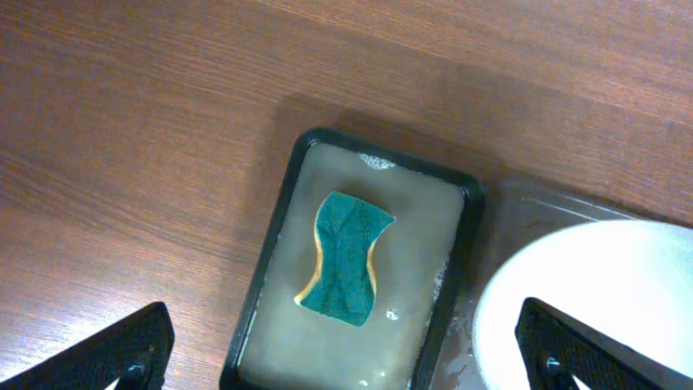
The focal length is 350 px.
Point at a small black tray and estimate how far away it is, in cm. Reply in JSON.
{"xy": [321, 135], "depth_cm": 36.0}
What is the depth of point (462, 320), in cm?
36.3
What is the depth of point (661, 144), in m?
0.39
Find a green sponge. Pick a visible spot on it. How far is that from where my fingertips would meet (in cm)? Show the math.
Where the fingertips would meet: at (343, 320), depth ≈ 9.5 cm
Green sponge: at (338, 294), depth ≈ 32.7 cm
Forward = object depth - fingertip depth = 32.7 - 9.5 = 23.2 cm
Right of the fingertips ≈ -0.7 cm
Down from the fingertips ≈ 5.8 cm
Straight-line distance = √(forward² + right² + down²) = √(23.2² + (-0.7)² + 5.8²) = 23.9 cm
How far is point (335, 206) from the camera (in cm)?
33.4
